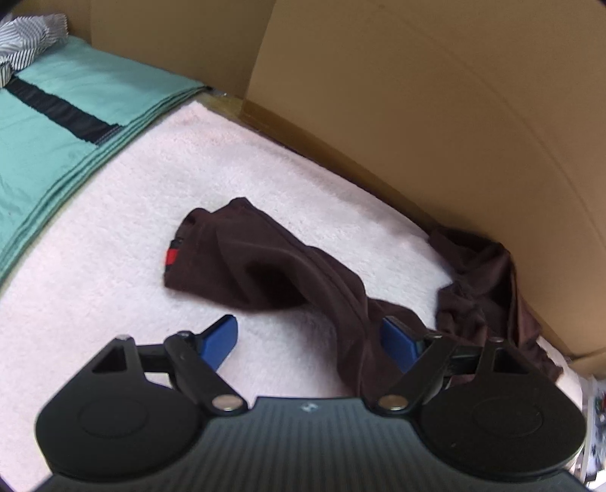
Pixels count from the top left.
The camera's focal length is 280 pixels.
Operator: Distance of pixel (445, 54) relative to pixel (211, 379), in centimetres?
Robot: approx. 22.5cm
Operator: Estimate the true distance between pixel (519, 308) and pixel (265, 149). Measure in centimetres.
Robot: approx. 29.2cm
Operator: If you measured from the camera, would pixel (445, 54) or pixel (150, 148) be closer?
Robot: pixel (445, 54)
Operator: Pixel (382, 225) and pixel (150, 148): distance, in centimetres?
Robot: approx. 21.0cm
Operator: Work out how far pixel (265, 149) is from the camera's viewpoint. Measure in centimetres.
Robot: approx. 23.3cm
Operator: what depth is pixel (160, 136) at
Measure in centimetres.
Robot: approx. 19.7cm
